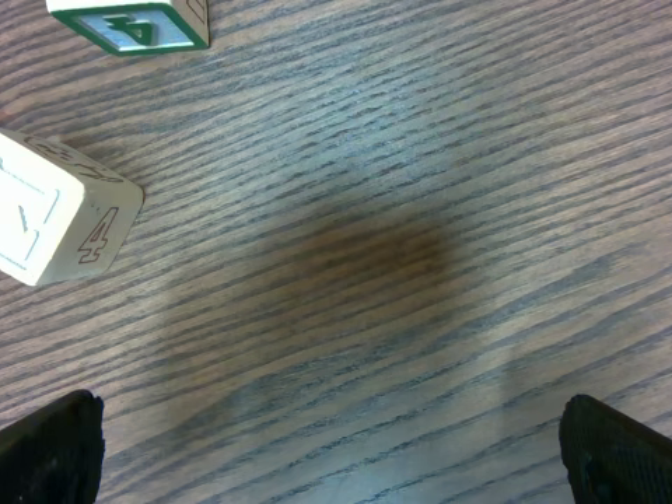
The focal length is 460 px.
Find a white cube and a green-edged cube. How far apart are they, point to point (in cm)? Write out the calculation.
White cube: at (37, 212), depth ≈ 10.9 cm
Green-edged cube: at (133, 27), depth ≈ 11.7 cm
Gap across the image ≈ 5.2 cm
Depth gap = 11.7 - 10.9 = 0.8 cm
Distance = √(gap across the image² + depth gap²) = √(5.2² + 0.8²) = 5.3 cm
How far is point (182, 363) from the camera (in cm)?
14.1
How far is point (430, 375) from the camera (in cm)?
13.7
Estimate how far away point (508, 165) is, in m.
0.132
